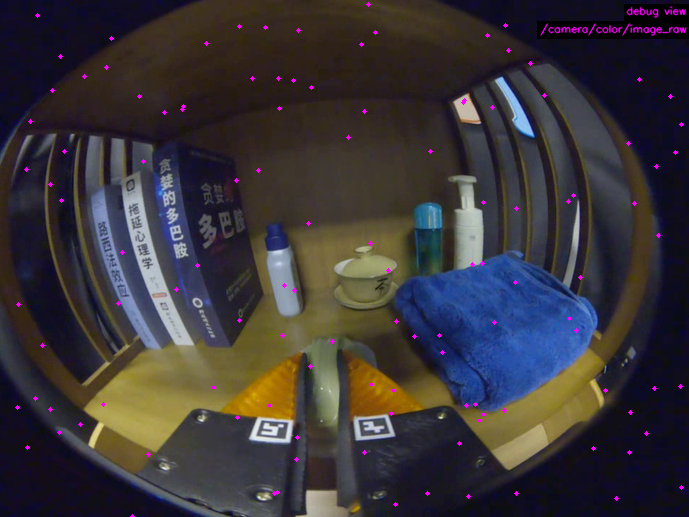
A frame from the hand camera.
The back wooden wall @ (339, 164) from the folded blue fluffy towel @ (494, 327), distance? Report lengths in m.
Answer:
0.323m
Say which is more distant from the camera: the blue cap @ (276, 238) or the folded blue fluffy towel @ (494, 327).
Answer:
the blue cap
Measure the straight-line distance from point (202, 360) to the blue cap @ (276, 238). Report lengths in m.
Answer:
0.189m
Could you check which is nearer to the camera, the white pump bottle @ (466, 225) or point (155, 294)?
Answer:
point (155, 294)
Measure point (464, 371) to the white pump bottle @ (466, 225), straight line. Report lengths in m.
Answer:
0.234m
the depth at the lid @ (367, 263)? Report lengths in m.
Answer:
0.290m
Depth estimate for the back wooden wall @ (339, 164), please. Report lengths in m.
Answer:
0.342m
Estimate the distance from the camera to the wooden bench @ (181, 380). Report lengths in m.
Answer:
0.166m
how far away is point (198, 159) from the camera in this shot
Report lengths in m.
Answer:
0.209m
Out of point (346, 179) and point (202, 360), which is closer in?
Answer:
point (202, 360)
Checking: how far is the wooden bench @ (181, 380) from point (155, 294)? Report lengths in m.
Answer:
0.117m
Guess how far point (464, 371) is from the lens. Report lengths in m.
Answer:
0.128m
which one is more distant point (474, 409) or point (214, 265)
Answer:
point (214, 265)
